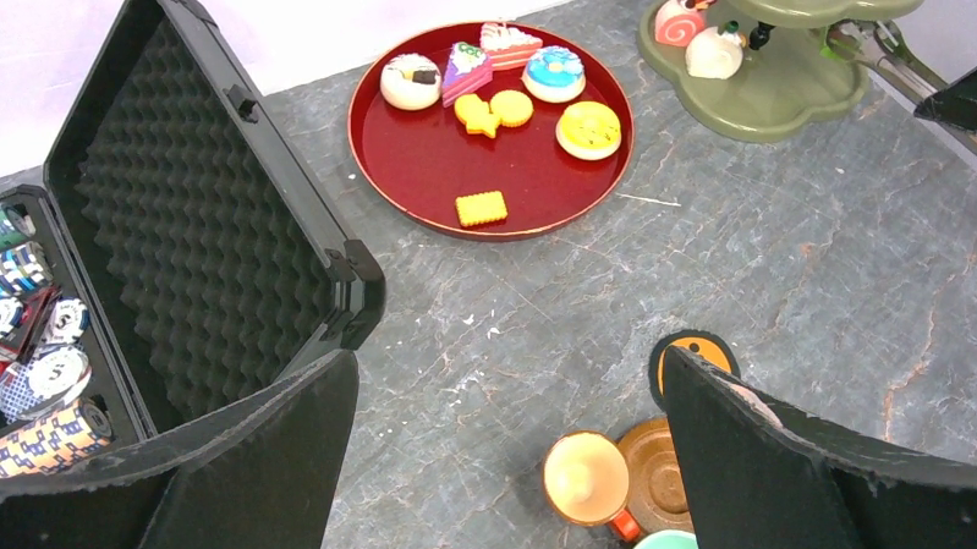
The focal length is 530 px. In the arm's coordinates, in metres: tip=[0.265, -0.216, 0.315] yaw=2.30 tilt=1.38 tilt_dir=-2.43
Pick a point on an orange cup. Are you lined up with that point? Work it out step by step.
Orange cup: pixel (583, 467)
Spot straight below the gripper: (490, 503)
Gap right in the picture ≈ 0.066 m
Gap up in the picture ≈ 0.017 m
Picture right, in the arm's axes = (cos(yaw), sin(yaw)) = (cos(2.30), sin(2.30)) = (-0.666, 0.746)
Picture up, in the arm's axes = (-sin(yaw), cos(yaw)) = (-0.746, -0.666)
Move = gap right × picture right + gap up × picture up = 0.066 × (-0.666, 0.746) + 0.017 × (-0.746, -0.666) = (-0.057, 0.038) m
New position = tip + move = (0.265, -0.216) + (-0.057, 0.038) = (0.208, -0.178) m
Length of the move = √((-0.057)² + 0.038²) = 0.069 m
Lined up (within 0.02 m)? 0.069 ≥ 0.02, so no
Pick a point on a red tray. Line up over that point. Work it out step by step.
Red tray: pixel (428, 164)
Spot straight below the gripper: (490, 503)
Gap right in the picture ≈ -0.068 m
Gap up in the picture ≈ 0.330 m
Picture right, in the arm's axes = (cos(yaw), sin(yaw)) = (cos(2.30), sin(2.30)) = (-0.666, 0.746)
Picture up, in the arm's axes = (-sin(yaw), cos(yaw)) = (-0.746, -0.666)
Move = gap right × picture right + gap up × picture up = -0.068 × (-0.666, 0.746) + 0.330 × (-0.746, -0.666) = (-0.201, -0.271) m
New position = tip + move = (0.265, -0.216) + (-0.201, -0.271) = (0.064, -0.487) m
Length of the move = √((-0.201)² + (-0.271)²) = 0.337 m
Lined up before moving (within 0.02 m)? 0.337 ≥ 0.02, so no
